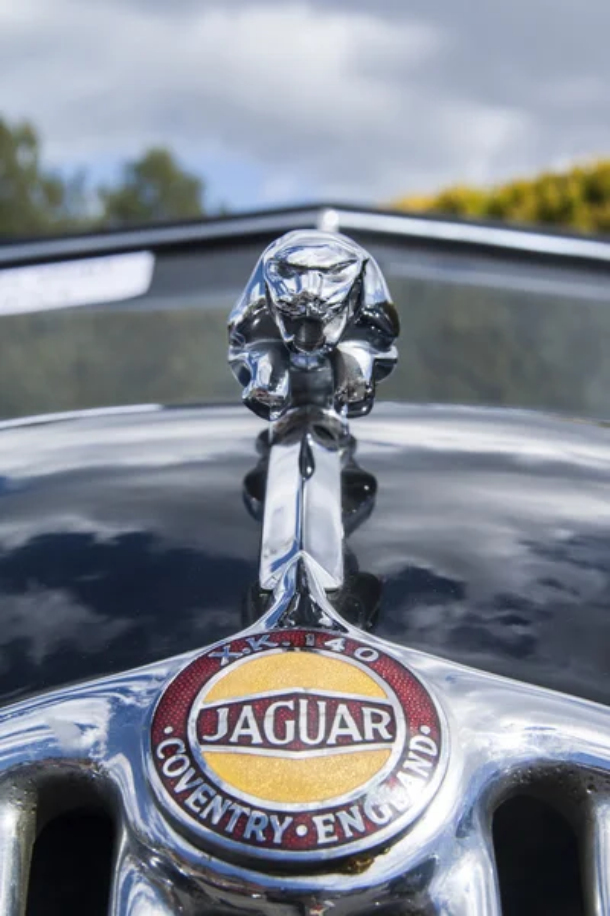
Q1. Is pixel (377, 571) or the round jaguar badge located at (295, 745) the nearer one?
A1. The round jaguar badge located at (295, 745)

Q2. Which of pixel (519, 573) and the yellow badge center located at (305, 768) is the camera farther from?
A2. Pixel (519, 573)

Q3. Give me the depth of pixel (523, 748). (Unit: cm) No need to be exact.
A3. 40 cm

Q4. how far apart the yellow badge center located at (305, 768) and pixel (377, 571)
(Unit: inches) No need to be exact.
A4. 4 in

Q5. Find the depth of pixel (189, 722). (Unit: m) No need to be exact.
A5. 0.39 m

